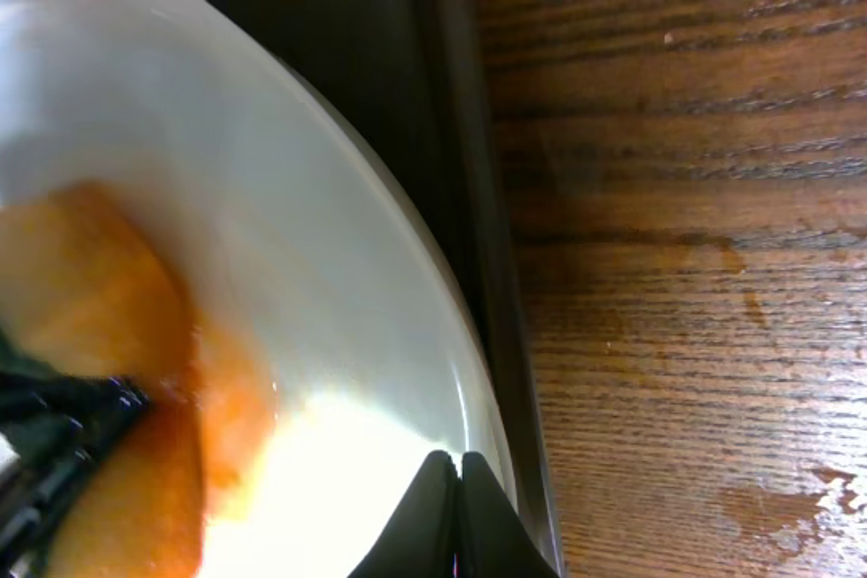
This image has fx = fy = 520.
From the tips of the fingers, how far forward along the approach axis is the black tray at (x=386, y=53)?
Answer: about 2 centimeters
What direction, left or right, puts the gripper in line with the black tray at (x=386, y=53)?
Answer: left
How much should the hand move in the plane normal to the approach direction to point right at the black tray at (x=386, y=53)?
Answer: left by 1 centimeter / up by 7 centimeters
